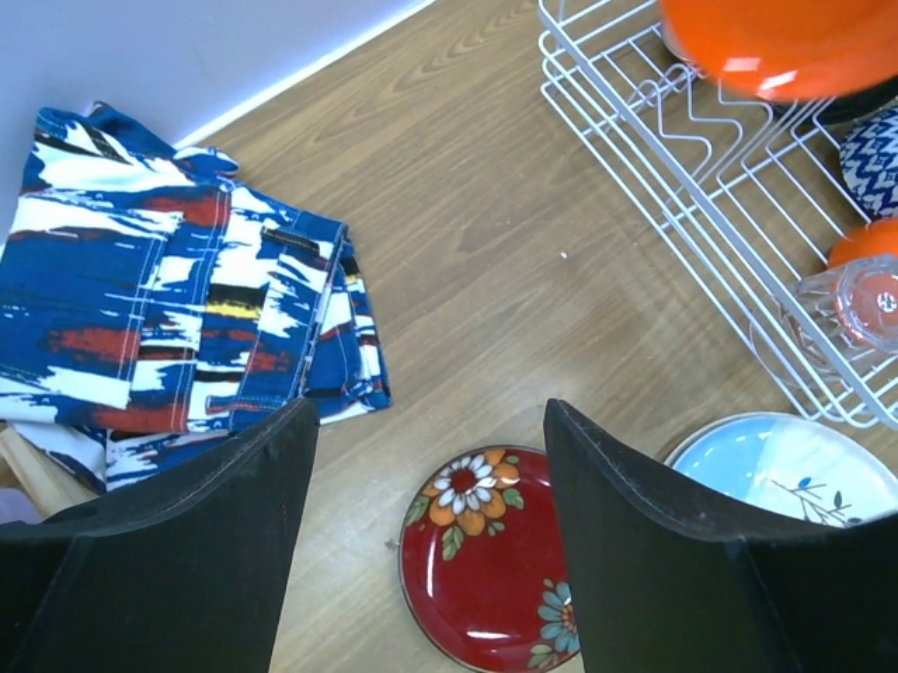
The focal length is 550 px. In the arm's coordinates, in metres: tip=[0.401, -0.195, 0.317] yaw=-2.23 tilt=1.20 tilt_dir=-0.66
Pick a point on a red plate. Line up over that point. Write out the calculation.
Red plate: pixel (481, 553)
Spot straight below the gripper: (440, 484)
Error right in the image ≈ 0.030 m
Error up in the image ≈ -0.049 m
Image right, in the arm's axes = (cos(yaw), sin(yaw)) = (cos(-2.23), sin(-2.23)) = (-0.612, -0.790)
Image up, in the arm's axes = (-sin(yaw), cos(yaw)) = (0.790, -0.612)
Move = error right * image right + error up * image up = 0.030 * (-0.612, -0.790) + (-0.049) * (0.790, -0.612) = (-0.057, 0.006) m
New position = tip + move = (0.401, -0.195) + (-0.057, 0.006) = (0.344, -0.189) m
Distance to move = sqrt((-0.057)^2 + 0.006^2) = 0.057 m
Already lined up (within 0.02 m)? 0.057 >= 0.02, so no
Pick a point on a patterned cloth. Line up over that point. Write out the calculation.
Patterned cloth: pixel (176, 302)
Spot straight below the gripper: (440, 484)
Error right in the image ≈ -0.199 m
Error up in the image ≈ 0.129 m
Image right, in the arm's axes = (cos(yaw), sin(yaw)) = (cos(-2.23), sin(-2.23)) = (-0.612, -0.790)
Image up, in the arm's axes = (-sin(yaw), cos(yaw)) = (0.790, -0.612)
Move = error right * image right + error up * image up = -0.199 * (-0.612, -0.790) + 0.129 * (0.790, -0.612) = (0.224, 0.078) m
New position = tip + move = (0.401, -0.195) + (0.224, 0.078) = (0.625, -0.117) m
Distance to move = sqrt(0.224^2 + 0.078^2) = 0.237 m
Already lined up (within 0.02 m)? 0.237 >= 0.02, so no
